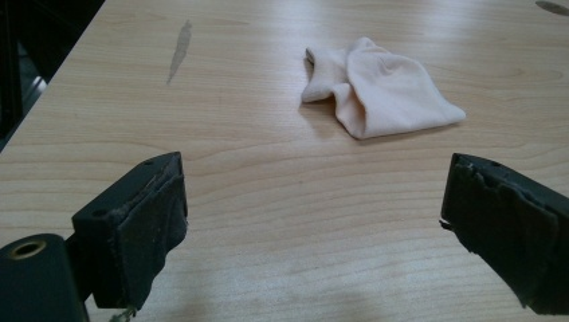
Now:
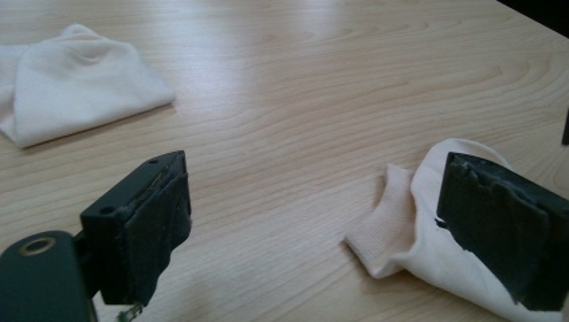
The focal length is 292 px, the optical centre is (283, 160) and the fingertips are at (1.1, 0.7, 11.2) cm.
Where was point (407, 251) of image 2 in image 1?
out of view
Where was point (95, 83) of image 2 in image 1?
[399, 93]
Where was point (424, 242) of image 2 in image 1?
out of view
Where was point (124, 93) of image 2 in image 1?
[428, 106]
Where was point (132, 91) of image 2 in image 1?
[435, 107]
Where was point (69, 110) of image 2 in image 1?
[393, 114]
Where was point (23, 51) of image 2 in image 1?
[347, 57]
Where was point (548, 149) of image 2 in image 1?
out of view
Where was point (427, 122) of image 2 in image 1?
out of view
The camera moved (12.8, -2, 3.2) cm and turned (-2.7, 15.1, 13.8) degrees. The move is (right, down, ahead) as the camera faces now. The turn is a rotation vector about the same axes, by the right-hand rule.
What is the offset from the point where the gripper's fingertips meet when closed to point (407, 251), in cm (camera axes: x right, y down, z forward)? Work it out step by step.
Match in image 1: out of view, so can't triangulate
Depth ≈ 14.1 cm
Right of the camera = (x − centre x) × depth / focal length = (407 − 283) × 14.1 / 292 = 6.0 cm
Down from the camera = (y − centre y) × depth / focal length = (251 − 160) × 14.1 / 292 = 4.4 cm
Offset = (right, down, depth) − fingertips = (6.0, 4.4, 14.1) − (1.1, 0.7, 11.2) = (4.9, 3.7, 2.9) cm
Is that point where the fingertips would close? no
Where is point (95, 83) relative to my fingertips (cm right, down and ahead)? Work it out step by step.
Match in image 1: (399, 93)
Lens distortion: small
Without the rotation = (399, 93) rotated by (2.7, -15.1, -13.8) degrees = (299, 67)
Parallax in x = 299 − 95 = 204 px
Pixels from centre = 299 − 283 = 16 px
Depth = (focal length × move right − pixels from centre × move ahead) / parallax = (292 × 12.8 − 16 × 3.2) / 204 = (3737.6 − 51.2) / 204 = 3686.4 / 204 = 18.1 cm
Right of the camera = (x − centre x) × depth / focal length = (95 − 283) × 18.1 / 292 = -11.7 cm
Down from the camera = (y − centre y) × depth / focal length = (83 − 160) × 18.1 / 292 = -4.8 cm
Offset = (right, down, depth) − fingertips = (-11.7, -4.8, 18.1) − (1.1, 0.7, 11.2) = (-12.8, -5.5, 6.9) cm
Is that point where the fingertips would close? no
